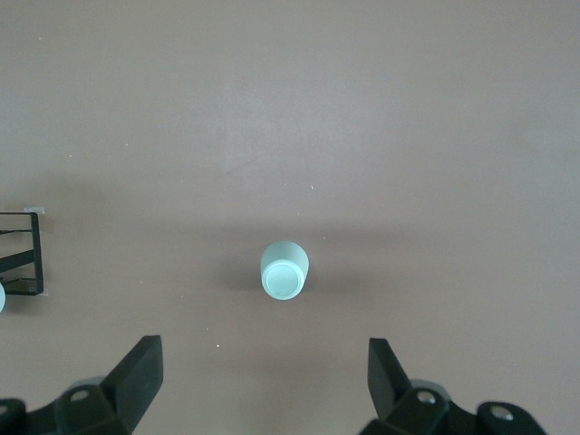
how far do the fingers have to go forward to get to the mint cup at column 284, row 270 30.1 cm
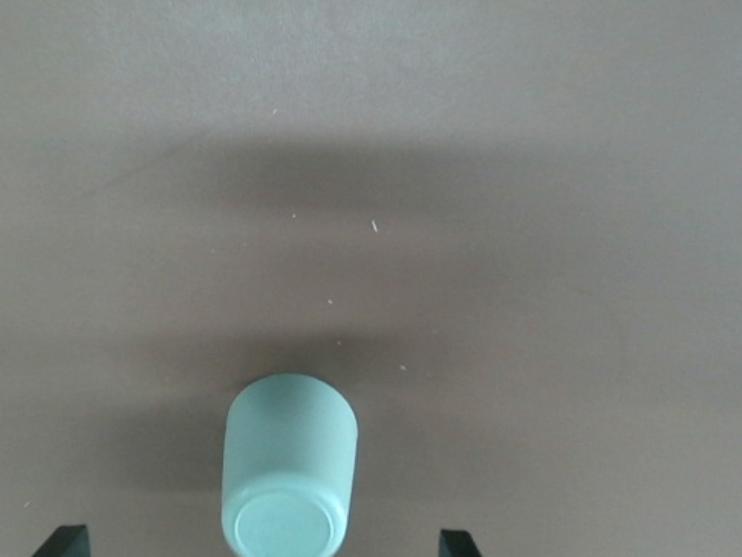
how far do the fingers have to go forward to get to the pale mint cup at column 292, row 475 9.7 cm
